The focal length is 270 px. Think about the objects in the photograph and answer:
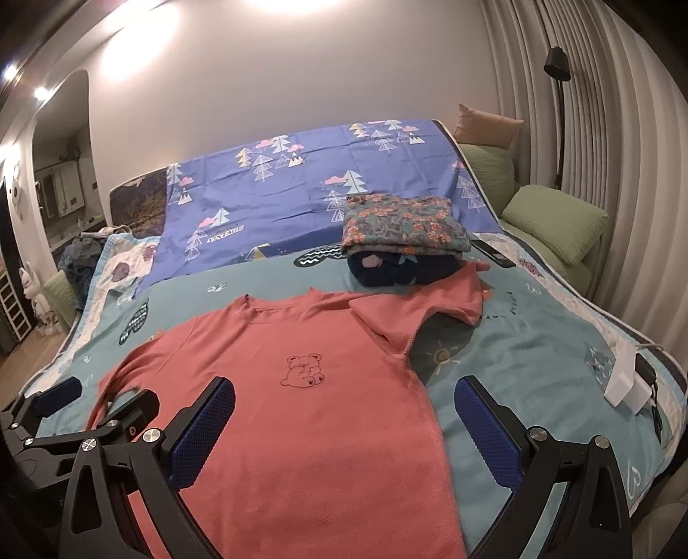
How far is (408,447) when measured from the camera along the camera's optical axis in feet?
0.669

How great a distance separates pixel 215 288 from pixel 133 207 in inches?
43.55

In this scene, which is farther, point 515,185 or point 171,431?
point 515,185

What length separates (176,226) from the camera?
102.3 cm

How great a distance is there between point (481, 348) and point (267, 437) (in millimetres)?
269

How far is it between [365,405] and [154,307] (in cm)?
64.7

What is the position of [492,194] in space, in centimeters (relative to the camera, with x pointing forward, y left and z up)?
(114.0, -75.2, 56.1)

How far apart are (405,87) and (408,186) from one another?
714 mm

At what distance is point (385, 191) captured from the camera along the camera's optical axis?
102.3 centimetres

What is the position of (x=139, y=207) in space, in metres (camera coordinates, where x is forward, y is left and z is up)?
(1.024, 1.105, 0.507)

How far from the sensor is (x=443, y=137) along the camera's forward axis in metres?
1.135

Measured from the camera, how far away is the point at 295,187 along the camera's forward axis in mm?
1029

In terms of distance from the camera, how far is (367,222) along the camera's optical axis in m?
0.430

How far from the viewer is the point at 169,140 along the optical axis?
1.043 meters

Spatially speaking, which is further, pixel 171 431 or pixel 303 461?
pixel 303 461

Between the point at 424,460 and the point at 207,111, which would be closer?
the point at 424,460

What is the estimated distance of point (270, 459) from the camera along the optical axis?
0.661ft

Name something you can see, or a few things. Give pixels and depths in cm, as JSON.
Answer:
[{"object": "bed", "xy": [529, 344], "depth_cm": 29.8}, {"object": "flowered folded garment", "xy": [404, 226], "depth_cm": 41.2}]
